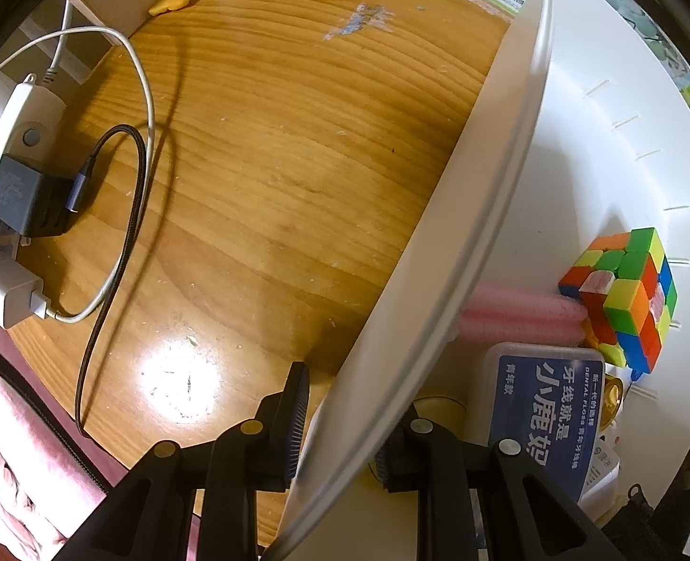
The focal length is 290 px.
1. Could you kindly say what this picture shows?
A gripper is positioned over the rim of a white container holding a puzzle cube, a box and other small items, on a wooden table with chargers and cables at the left.
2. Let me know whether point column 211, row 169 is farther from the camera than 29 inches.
no
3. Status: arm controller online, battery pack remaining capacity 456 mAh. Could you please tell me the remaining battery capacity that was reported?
456 mAh
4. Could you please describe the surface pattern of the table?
The table has a natural wood grain pattern in a warm, yellowish-brown tone.
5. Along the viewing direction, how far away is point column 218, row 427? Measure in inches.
14.5 inches
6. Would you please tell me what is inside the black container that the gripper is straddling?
The container is actually white, not black.
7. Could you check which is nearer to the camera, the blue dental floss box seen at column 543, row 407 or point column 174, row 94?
the blue dental floss box seen at column 543, row 407
